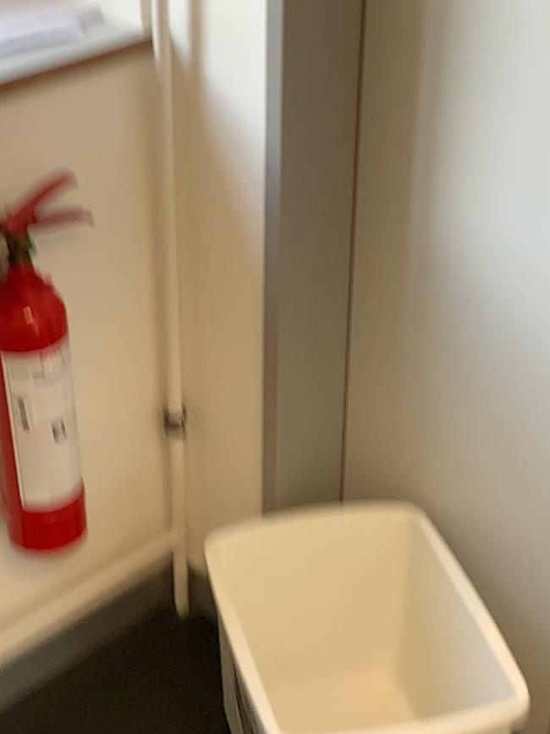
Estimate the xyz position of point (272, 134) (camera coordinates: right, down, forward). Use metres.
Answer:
(0.00, -0.29, 1.66)

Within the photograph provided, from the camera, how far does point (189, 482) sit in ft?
6.99

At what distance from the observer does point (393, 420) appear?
1.94 m

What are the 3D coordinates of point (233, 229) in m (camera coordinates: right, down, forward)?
(-0.06, -0.19, 1.81)

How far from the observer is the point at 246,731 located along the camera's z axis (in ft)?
5.55

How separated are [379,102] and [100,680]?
98 cm

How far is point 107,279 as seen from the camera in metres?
1.89

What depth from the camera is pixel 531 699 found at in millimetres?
1927

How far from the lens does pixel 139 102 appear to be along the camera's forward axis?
178 cm

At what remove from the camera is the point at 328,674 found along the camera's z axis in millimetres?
2046

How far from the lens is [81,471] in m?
1.99

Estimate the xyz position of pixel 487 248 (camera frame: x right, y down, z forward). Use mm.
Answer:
(263, -148, 1691)

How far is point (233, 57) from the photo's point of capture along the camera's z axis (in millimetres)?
1663
